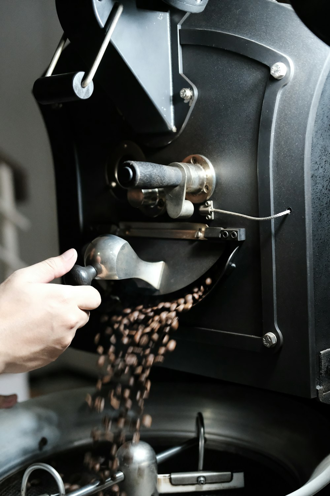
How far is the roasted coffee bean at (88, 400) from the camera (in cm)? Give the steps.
Edges: (89, 393), (88, 407)
Actual size ~ 3.2 cm
Size in the image = sqrt((89 - 88)**2 + (407 - 393)**2) = 14 px
Focal length ~ 480 px
Distance from the camera = focal length * actual size / size in the image = 480 * 3.2 / 14 = 109.7 cm
